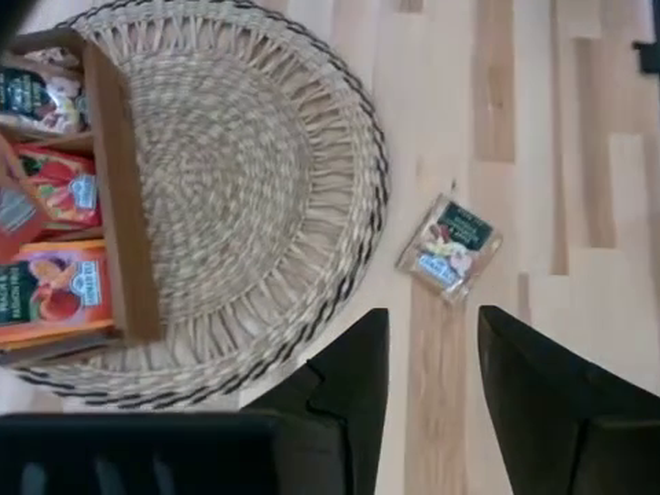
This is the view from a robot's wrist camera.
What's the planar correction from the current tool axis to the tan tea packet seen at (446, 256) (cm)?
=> It's 3.1cm to the right and 7.6cm down.
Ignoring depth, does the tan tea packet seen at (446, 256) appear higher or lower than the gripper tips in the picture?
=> In the picture, the tan tea packet seen at (446, 256) appears higher than the gripper tips.
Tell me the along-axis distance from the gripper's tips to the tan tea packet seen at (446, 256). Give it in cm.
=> Estimated 25.4cm.
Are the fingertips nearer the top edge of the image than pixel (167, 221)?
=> No.
